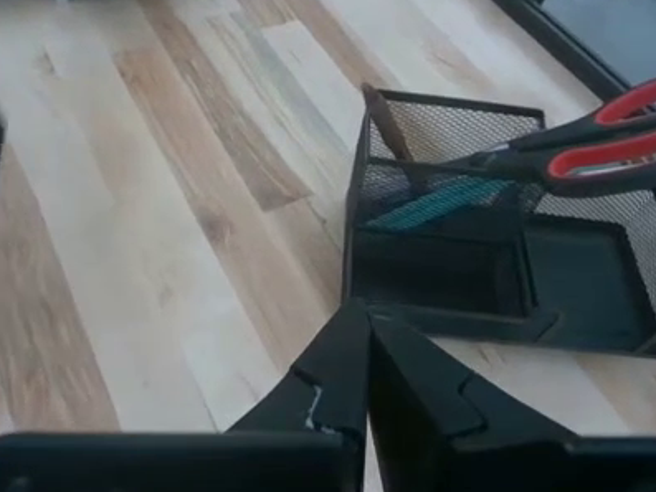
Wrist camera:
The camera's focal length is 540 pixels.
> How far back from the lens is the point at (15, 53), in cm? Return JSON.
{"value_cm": 40.2}
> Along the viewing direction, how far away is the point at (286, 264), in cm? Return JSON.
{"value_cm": 34.8}
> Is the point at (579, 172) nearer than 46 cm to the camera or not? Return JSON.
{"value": true}
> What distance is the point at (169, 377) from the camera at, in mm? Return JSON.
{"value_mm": 295}
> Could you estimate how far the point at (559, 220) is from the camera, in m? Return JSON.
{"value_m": 0.400}
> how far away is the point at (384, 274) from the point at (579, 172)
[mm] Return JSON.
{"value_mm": 144}
